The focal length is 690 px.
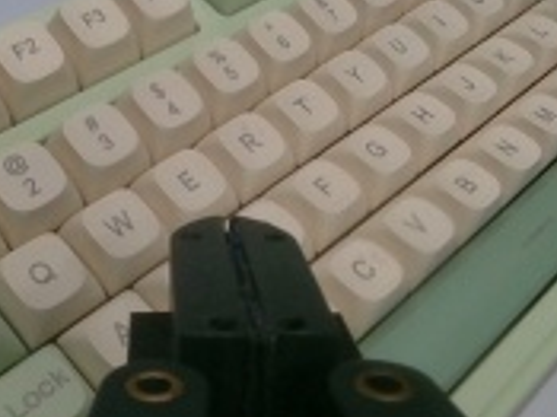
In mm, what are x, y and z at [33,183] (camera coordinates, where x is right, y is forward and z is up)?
(-48, 131, 5)

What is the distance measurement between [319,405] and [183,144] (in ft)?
0.30

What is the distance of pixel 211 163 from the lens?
15.0 centimetres

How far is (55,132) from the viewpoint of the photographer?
0.14 m

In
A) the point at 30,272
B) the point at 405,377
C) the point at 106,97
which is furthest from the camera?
the point at 106,97

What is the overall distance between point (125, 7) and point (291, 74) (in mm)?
44

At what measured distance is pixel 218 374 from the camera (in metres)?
0.07

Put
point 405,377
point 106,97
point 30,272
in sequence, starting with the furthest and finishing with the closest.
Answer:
point 106,97 > point 30,272 > point 405,377

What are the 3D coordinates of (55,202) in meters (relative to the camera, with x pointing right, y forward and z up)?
(-0.044, 0.132, 0.001)

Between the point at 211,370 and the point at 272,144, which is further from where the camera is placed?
the point at 272,144

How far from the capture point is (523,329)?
15.4cm

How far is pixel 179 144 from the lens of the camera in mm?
153

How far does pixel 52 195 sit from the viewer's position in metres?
0.13

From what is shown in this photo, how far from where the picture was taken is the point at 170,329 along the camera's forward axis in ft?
0.27

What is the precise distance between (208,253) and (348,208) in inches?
2.60

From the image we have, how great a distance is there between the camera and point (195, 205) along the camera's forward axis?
5.66 inches

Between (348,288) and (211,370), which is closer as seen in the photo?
(211,370)

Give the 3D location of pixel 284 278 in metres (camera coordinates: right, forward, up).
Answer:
(0.001, 0.087, -0.009)

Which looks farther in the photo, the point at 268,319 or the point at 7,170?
the point at 7,170

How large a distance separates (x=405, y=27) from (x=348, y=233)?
6.8 centimetres

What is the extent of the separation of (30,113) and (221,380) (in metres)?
0.10

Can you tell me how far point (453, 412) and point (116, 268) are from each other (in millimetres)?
78

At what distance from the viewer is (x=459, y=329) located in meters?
0.14
